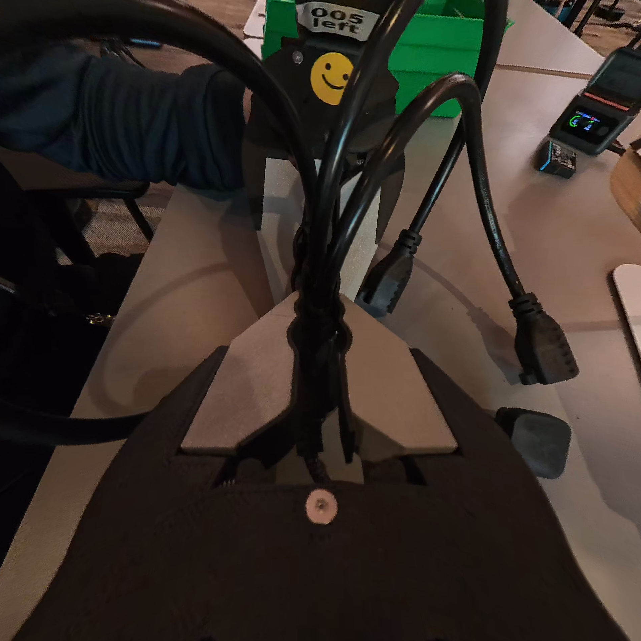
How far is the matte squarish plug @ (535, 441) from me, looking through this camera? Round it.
15 cm
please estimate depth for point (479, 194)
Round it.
18 cm
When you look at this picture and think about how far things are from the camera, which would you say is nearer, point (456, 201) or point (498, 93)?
point (456, 201)
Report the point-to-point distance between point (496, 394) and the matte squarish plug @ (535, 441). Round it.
5 cm
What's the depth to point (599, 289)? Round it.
26 cm
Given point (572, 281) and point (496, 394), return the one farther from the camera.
point (572, 281)
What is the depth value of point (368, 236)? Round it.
17 cm
